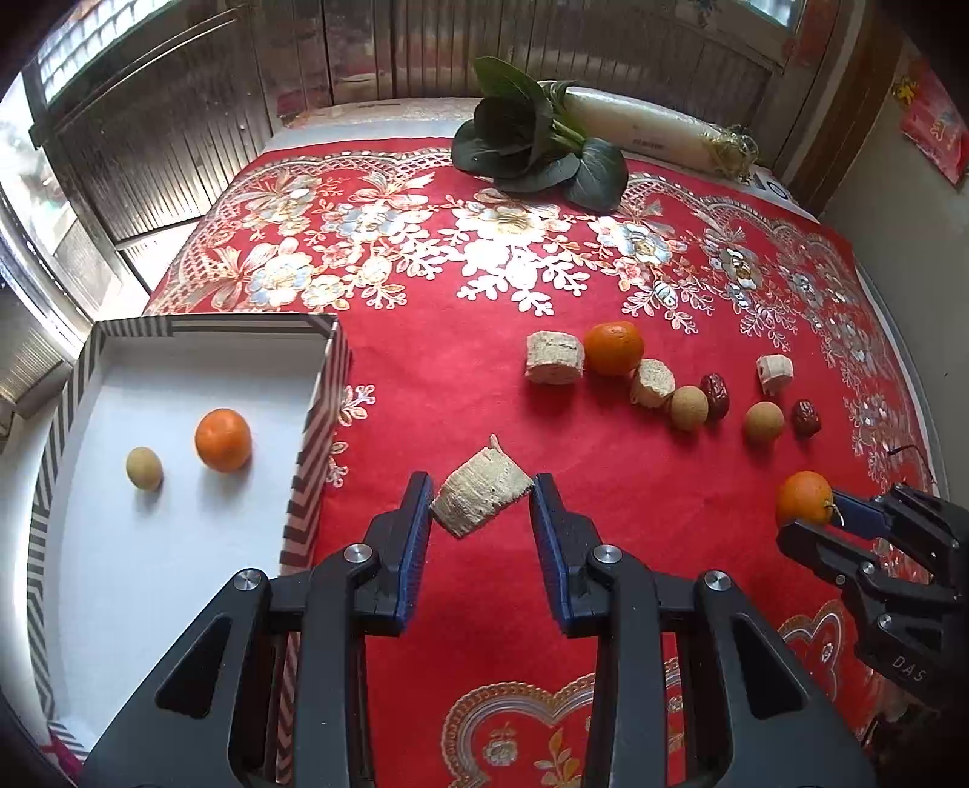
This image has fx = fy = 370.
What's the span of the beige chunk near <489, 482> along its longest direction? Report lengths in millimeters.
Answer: Roughly 28 millimeters.
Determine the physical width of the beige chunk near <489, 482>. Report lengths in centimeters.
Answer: I'd say 1.7 centimeters.
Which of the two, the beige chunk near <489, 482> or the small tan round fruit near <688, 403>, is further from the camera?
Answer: The small tan round fruit is the farther one.
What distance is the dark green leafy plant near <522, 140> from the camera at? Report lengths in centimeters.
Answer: The dark green leafy plant near <522, 140> sits about 26.9 centimeters away.
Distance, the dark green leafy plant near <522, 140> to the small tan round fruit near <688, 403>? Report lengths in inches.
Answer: 10.0 inches or so.
